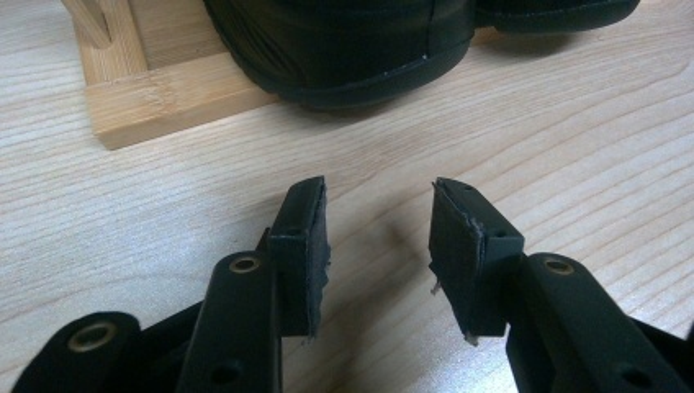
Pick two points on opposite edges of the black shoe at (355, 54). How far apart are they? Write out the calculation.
Physical size ≈ 7.6 cm
Edge pixels: (231, 54), (464, 54)
Size in the image = 464 − 231 = 233 px
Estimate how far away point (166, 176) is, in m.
0.118
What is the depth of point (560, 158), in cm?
13.5
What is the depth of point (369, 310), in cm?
10.6
